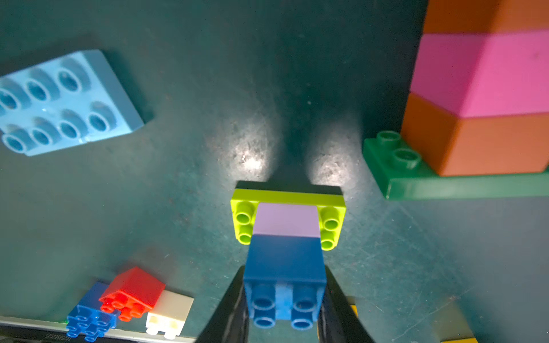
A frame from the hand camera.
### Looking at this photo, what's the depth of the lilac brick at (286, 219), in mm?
About 91 mm

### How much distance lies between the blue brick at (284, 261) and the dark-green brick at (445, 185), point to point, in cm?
About 6.2 cm

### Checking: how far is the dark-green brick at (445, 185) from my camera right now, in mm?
About 65 mm

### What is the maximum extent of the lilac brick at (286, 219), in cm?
About 3.0 cm

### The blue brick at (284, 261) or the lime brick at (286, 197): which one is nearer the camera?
The blue brick

